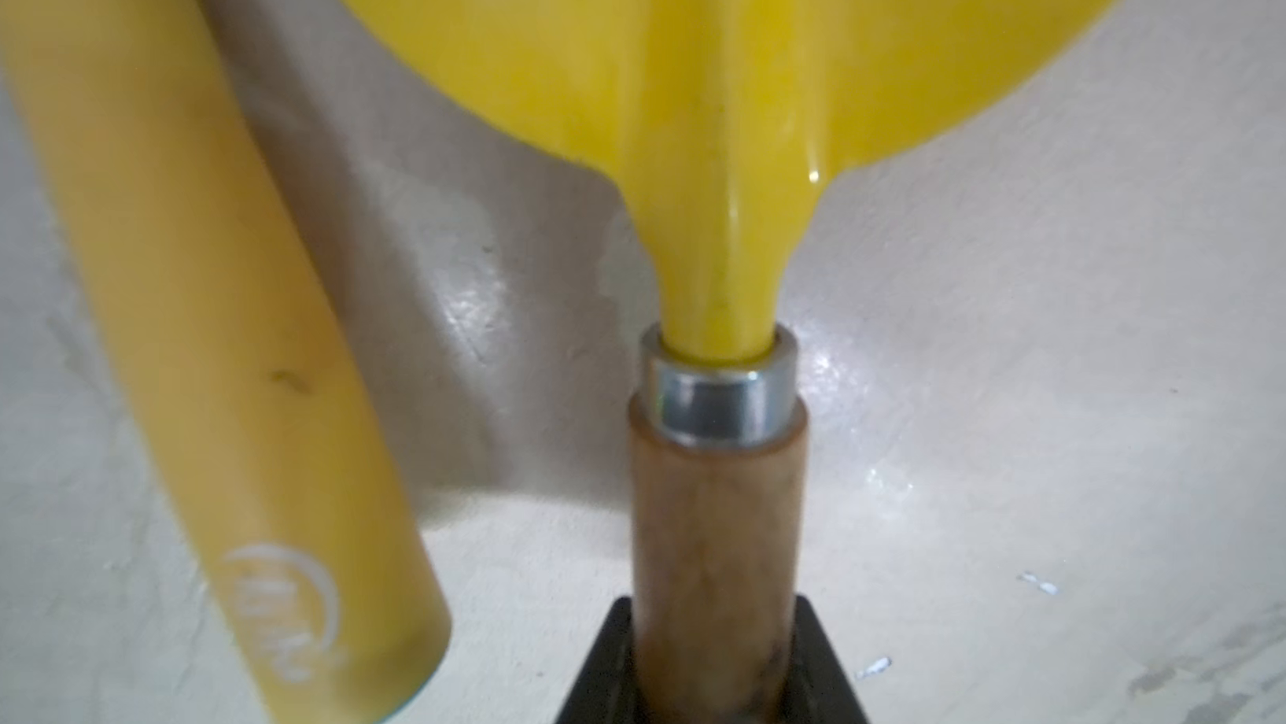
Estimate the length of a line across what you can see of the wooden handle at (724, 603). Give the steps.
Physical span ≈ 2.0 cm
Opposite edges: (634, 603), (794, 603)
Span in pixels = 794 − 634 = 160 px
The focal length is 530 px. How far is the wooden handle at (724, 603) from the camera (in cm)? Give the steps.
Distance = focal length × physical span ÷ span in pixels = 530 × 2.0 ÷ 160 = 6.6 cm
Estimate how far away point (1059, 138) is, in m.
0.087
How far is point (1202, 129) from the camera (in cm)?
9.1
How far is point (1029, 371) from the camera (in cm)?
10.8
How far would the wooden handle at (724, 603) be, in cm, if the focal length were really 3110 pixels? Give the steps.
Distance = focal length × physical span ÷ span in pixels = 3110 × 2.0 ÷ 160 = 38.9 cm
